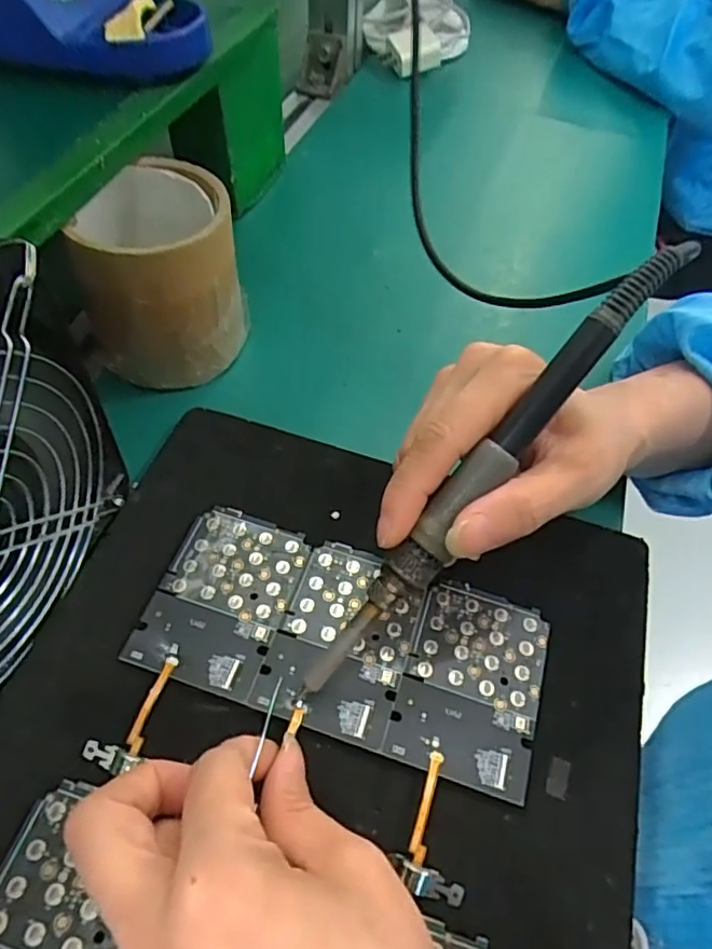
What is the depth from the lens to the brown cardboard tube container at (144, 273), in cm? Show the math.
Edges: (154, 155), (154, 390)
Actual size parallel to the image plane: about 12.9 cm
Size in the image = 390 - 155 = 235 px
Focal length: about 610 px
Depth = focal length * actual size / size in the image = 610 * 12.9 / 235 = 33.5 cm
